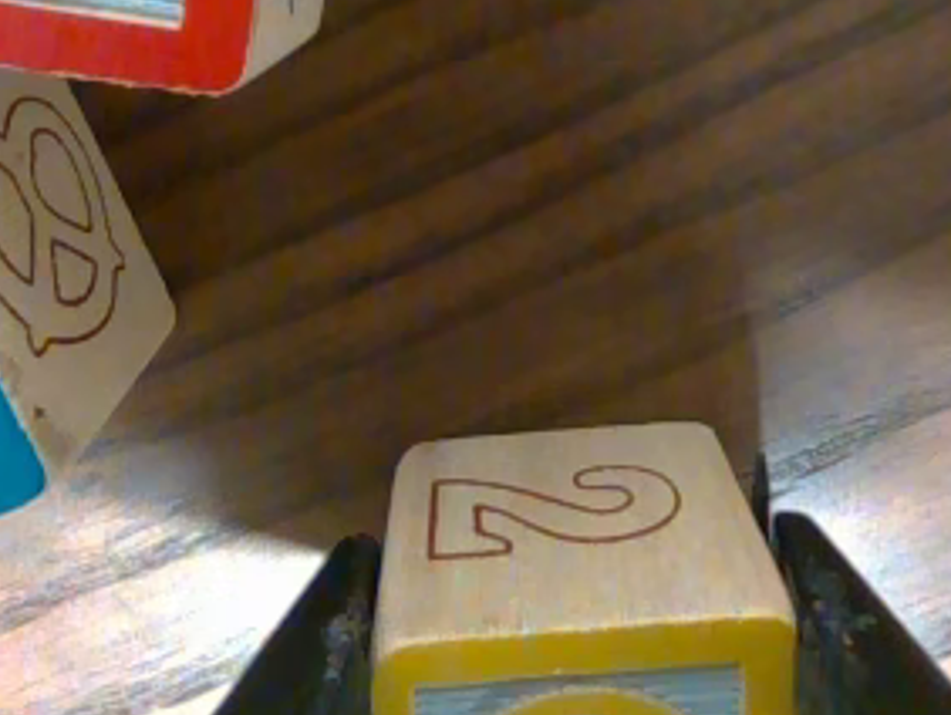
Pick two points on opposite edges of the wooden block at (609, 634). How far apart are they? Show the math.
Real size ≈ 3.0 cm
Edge pixels: (379, 634), (794, 634)
Size in the image = 794 - 379 = 415 px
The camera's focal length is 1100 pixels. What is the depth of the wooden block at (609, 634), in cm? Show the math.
Depth = focal length · real size / size in the image = 1100 · 3.0 / 415 = 8.0 cm
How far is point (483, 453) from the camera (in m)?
0.099
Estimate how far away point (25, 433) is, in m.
0.066
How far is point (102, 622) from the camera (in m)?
0.104
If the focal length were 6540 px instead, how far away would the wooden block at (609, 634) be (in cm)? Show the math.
Depth = focal length · real size / size in the image = 6540 · 3.0 / 415 = 47.3 cm
